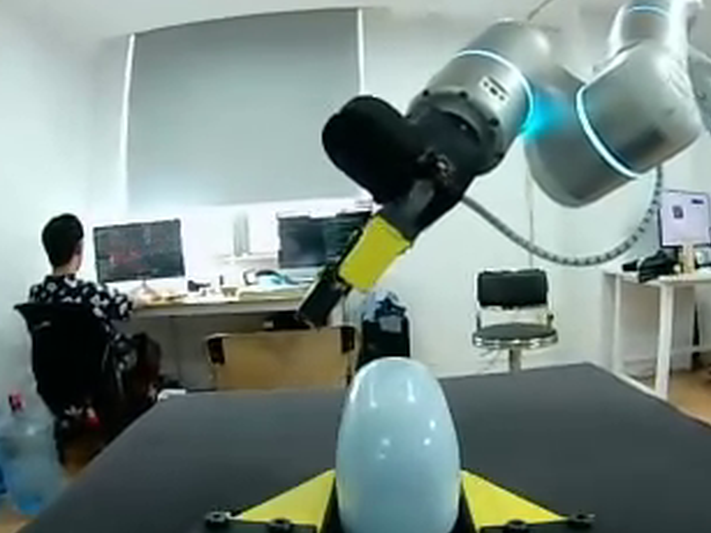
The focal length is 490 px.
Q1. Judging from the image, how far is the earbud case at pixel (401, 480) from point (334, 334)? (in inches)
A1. It comes to 55.8 inches.

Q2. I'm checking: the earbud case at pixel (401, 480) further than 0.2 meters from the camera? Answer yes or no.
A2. no

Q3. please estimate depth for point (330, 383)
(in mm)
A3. About 1507 millimeters.

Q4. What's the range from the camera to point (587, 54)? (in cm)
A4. Approximately 267.9 centimeters.

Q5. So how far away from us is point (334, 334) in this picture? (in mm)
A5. Around 1490 millimeters.

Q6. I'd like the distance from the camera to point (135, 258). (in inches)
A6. I'd say 104.5 inches.

